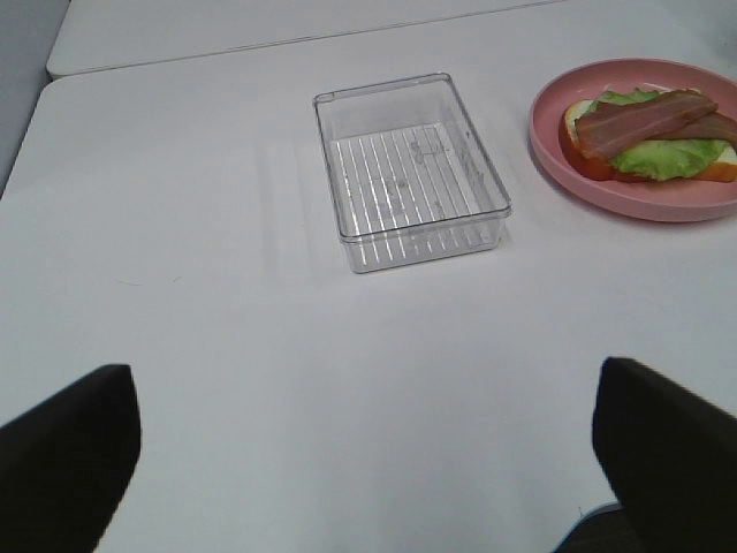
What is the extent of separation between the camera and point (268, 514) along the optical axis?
345 millimetres

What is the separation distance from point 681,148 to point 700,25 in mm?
269

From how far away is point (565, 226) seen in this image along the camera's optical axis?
477mm

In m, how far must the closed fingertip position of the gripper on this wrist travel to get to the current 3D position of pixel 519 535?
0.259

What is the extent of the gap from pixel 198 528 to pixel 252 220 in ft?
0.833

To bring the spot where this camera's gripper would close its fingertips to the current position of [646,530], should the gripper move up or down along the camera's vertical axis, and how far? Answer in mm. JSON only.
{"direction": "down", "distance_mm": 19}

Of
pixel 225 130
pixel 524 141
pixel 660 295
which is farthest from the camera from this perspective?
pixel 225 130

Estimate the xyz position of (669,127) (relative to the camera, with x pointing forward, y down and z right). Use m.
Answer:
(0.493, -0.106, 0.260)

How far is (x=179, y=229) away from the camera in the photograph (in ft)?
1.662

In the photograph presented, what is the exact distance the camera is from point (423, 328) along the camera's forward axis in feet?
1.384

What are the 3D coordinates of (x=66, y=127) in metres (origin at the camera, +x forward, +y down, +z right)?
(0.617, -0.133, -0.323)

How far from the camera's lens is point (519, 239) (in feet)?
1.548

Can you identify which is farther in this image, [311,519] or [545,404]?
[545,404]

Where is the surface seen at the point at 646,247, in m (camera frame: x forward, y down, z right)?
(0.456, -0.003, 0.223)

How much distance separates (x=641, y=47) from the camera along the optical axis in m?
0.634

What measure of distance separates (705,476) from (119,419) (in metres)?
0.102

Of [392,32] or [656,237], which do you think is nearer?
[656,237]

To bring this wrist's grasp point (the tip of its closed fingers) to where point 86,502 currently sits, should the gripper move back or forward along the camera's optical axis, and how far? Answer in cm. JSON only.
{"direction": "back", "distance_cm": 2.1}

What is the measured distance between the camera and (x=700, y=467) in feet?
0.289

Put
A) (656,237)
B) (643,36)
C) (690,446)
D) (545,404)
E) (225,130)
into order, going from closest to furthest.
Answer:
(690,446), (545,404), (656,237), (225,130), (643,36)

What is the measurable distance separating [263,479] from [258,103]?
40.7 centimetres

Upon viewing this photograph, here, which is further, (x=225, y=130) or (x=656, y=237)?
(x=225, y=130)

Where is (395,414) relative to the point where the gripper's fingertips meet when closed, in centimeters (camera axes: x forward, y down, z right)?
(25.9, 7.7, 2.0)

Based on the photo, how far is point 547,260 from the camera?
0.455 m

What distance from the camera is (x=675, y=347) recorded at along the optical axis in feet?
1.304

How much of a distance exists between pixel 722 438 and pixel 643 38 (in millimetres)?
672

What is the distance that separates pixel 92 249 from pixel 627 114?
0.484 m
